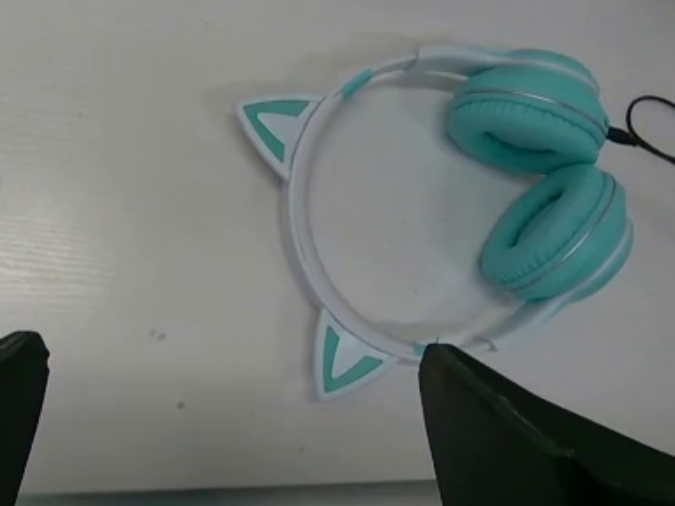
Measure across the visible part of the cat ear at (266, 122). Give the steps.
Actual span ≈ 3.8 cm
Edges: (237, 110), (298, 136)
Span in the image = √((298 - 237)² + (136 - 110)²) = 66 px
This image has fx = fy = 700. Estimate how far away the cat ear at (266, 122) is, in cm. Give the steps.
Distance from the camera = focal length × actual span / span in the image = 700 × 3.8 / 66 = 40.3 cm
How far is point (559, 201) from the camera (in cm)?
38.0
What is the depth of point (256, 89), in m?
0.403
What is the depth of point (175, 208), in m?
0.385
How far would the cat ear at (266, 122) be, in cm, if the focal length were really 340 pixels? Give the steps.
Distance from the camera = focal length × actual span / span in the image = 340 × 3.8 / 66 = 19.6 cm
